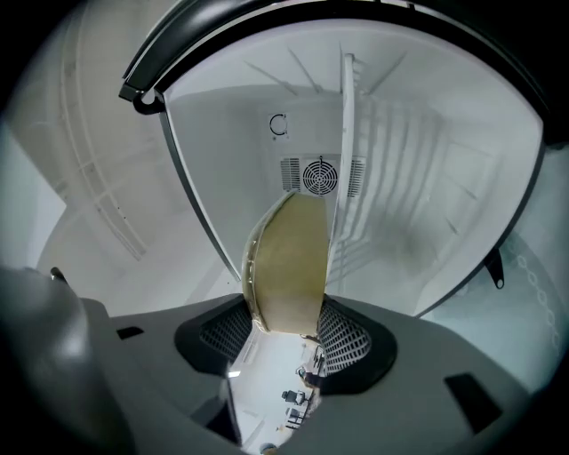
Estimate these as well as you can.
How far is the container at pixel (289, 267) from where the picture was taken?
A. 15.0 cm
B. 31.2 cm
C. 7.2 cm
C
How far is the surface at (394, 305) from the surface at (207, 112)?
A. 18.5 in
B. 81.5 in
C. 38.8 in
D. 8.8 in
A
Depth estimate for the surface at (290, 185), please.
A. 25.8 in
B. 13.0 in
B
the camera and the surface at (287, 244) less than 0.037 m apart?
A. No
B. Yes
A
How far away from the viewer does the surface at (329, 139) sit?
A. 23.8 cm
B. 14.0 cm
A
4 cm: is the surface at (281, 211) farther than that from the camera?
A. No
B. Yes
B
